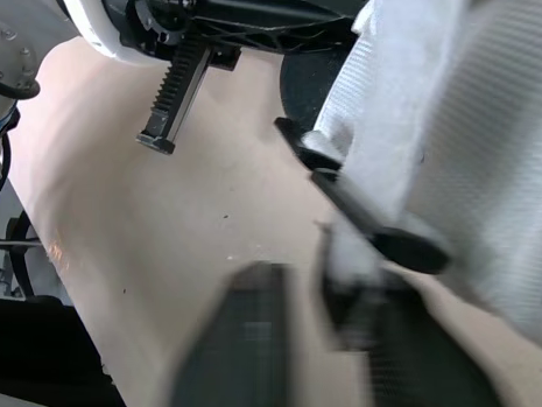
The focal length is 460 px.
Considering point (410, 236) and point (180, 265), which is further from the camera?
point (180, 265)

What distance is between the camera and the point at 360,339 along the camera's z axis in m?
0.074

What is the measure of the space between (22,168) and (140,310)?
23.3 centimetres

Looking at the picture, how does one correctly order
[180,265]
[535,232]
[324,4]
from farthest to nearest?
[180,265] > [324,4] > [535,232]

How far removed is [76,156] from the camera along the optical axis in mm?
335

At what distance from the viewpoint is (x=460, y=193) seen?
0.236 ft

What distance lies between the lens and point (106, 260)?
0.276 metres

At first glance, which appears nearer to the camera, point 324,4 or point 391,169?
point 391,169

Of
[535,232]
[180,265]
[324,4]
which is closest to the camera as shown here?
[535,232]

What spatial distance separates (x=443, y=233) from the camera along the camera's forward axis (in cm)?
7.3

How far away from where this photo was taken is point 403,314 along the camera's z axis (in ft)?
0.238

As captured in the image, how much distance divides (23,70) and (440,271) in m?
0.223

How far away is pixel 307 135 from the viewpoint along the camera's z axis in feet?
0.332

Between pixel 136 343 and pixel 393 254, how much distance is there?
0.665ft

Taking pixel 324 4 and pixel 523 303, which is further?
pixel 324 4

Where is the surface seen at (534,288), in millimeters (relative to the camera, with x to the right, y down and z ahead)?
(37, 12, 64)

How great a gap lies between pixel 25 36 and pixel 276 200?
14.0 centimetres

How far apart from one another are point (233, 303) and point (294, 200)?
11.3 centimetres

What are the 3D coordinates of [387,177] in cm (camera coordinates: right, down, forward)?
(1.7, -0.4, 6.8)

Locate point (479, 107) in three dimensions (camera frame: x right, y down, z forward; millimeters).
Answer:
(31, -14, 69)

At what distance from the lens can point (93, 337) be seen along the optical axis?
26.9 centimetres

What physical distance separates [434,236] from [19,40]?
8.53 inches

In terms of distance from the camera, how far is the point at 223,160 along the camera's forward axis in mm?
223
